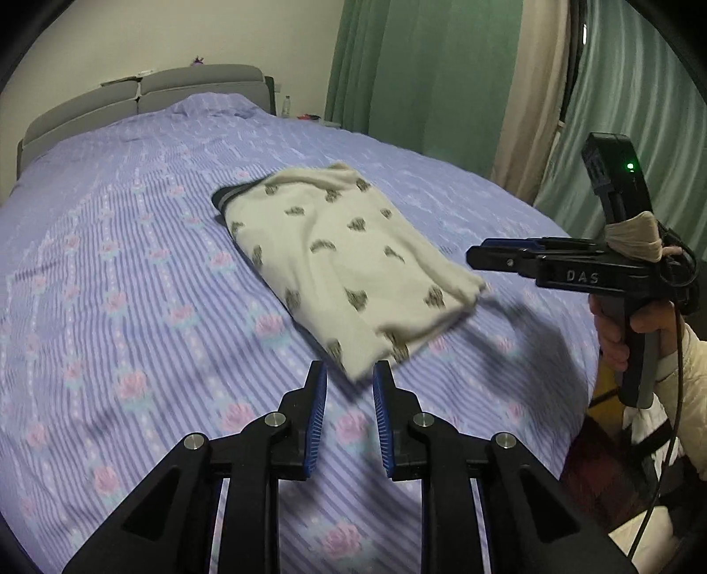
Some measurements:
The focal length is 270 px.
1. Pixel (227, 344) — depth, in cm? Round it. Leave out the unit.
16
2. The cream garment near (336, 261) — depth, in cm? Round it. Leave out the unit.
22
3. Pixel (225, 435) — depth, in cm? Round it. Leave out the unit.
13
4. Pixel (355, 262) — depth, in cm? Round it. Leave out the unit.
22
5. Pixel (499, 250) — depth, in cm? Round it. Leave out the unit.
17
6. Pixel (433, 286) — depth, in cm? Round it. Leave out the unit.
23
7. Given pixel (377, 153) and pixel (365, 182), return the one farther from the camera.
pixel (377, 153)
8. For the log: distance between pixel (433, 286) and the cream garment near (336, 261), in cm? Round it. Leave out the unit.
8
